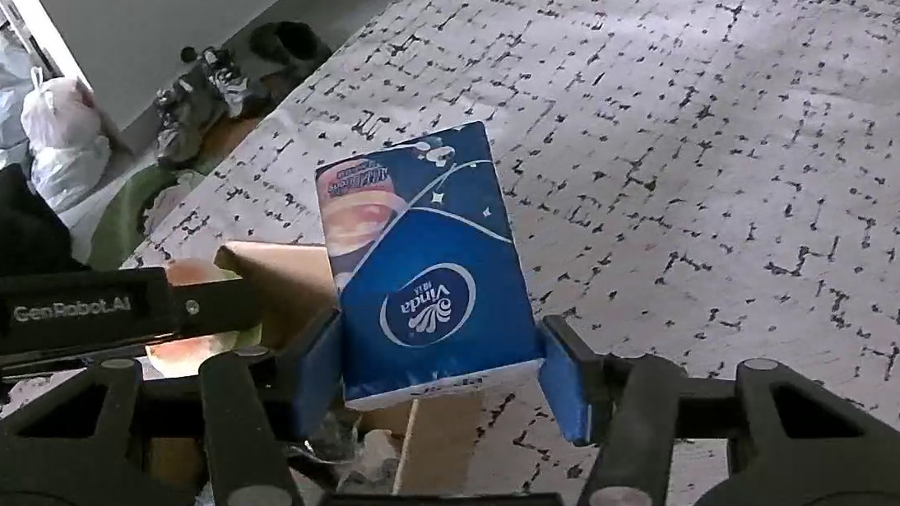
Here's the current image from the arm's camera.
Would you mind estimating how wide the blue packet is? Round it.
about 0.04 m
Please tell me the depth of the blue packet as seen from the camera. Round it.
about 0.15 m
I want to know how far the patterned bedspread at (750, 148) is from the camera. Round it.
about 0.42 m
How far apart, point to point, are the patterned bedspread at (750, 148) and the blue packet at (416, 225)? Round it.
about 0.37 m
